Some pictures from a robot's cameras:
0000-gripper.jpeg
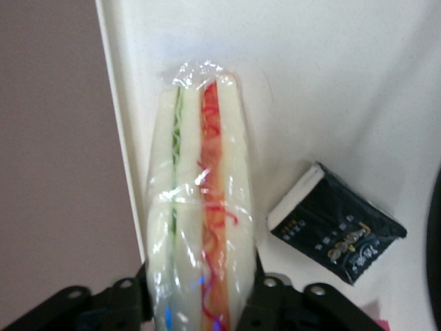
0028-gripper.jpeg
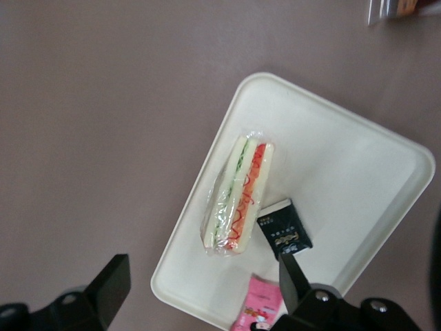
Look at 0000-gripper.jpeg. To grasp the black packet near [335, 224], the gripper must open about 2.7 inches.
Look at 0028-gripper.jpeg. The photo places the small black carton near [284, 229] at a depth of 13.5 inches.
